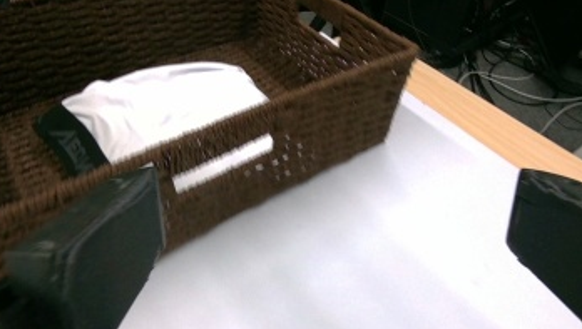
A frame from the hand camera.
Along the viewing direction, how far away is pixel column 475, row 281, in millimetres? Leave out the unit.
294
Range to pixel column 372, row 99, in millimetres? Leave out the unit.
325
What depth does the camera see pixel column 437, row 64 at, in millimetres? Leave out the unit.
1583
